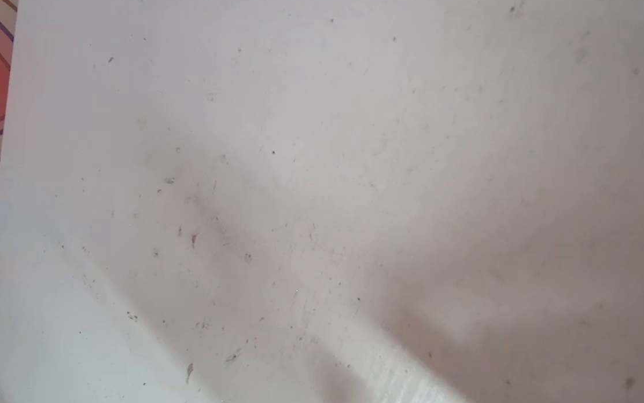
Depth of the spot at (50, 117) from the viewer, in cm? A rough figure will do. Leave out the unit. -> 32
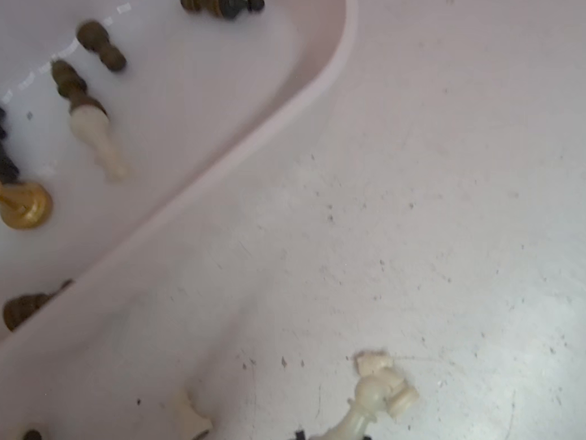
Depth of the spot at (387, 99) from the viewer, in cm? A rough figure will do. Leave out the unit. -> 22
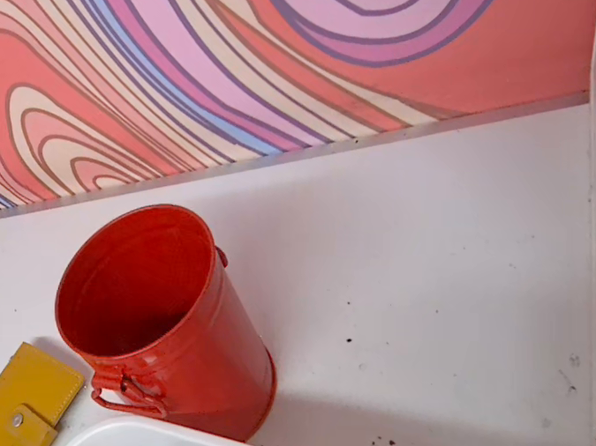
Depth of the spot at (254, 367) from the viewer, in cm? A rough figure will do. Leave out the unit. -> 35
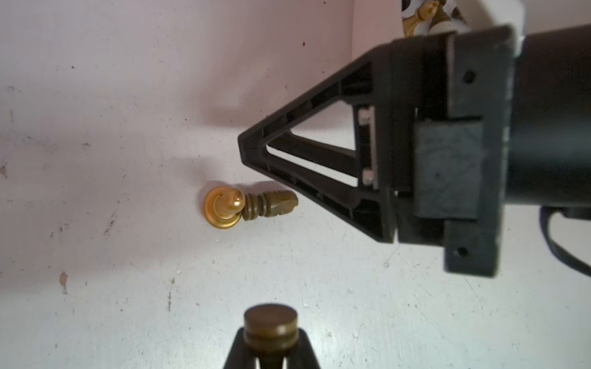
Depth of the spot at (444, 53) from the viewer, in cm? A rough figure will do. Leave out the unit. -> 9
